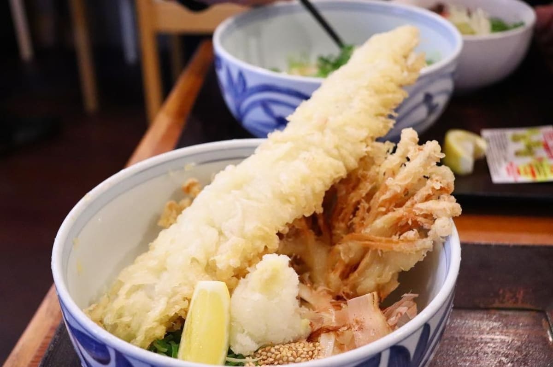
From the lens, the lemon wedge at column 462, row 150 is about fifty-two centimetres away.
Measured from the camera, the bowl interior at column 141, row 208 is forty-one centimetres away.
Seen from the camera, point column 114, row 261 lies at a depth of forty centimetres.
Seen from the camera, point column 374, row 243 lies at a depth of thirty-seven centimetres.
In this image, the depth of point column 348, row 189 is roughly forty centimetres.
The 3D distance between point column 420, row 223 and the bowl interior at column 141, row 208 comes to fourteen centimetres.
